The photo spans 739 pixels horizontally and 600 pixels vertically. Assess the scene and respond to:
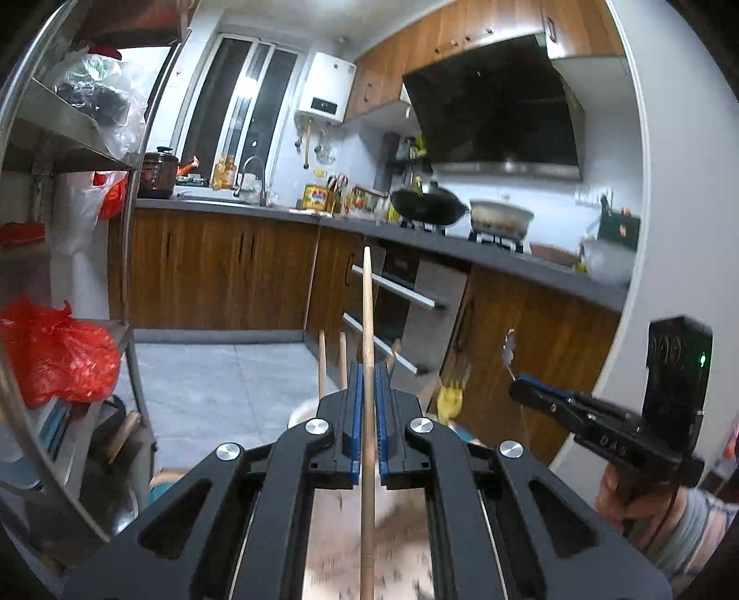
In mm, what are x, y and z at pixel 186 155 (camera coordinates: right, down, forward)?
(-1293, -1065, 1551)

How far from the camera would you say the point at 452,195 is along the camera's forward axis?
112.6cm

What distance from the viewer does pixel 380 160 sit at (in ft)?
6.265

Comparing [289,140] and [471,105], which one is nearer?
[471,105]

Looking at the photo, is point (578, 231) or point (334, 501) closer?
point (334, 501)

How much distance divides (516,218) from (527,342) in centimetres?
48.4

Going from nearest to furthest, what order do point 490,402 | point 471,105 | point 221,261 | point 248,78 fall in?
point 490,402 → point 471,105 → point 221,261 → point 248,78

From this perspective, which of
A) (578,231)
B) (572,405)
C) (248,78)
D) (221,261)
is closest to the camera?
(572,405)

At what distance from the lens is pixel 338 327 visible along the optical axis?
4.425ft

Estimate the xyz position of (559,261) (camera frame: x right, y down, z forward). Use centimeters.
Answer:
(51.0, -10.9, 61.9)

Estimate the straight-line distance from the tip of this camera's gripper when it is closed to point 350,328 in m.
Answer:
1.123

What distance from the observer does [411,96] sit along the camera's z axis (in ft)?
4.084

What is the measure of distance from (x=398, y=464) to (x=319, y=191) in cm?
191.9

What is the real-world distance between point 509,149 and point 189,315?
1.802m

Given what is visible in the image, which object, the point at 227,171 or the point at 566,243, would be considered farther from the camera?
the point at 227,171

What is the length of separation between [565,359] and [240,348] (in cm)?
153.3

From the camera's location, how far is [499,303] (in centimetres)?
64.0

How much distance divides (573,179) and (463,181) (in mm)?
647

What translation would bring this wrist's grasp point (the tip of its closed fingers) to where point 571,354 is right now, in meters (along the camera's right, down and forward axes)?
(0.425, 0.073, 0.340)

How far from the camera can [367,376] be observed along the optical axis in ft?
0.376

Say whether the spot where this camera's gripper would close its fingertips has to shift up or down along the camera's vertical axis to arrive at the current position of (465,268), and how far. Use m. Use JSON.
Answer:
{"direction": "up", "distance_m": 0.126}

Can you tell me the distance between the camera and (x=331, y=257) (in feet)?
4.708

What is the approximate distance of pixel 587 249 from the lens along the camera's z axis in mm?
531

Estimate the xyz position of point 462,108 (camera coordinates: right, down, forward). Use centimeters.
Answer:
(46.2, -92.8, 107.2)

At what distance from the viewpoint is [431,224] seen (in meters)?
1.232

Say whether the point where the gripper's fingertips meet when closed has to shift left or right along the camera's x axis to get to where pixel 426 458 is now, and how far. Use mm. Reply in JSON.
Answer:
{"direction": "right", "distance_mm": 17}

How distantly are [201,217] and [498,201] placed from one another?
1338 mm
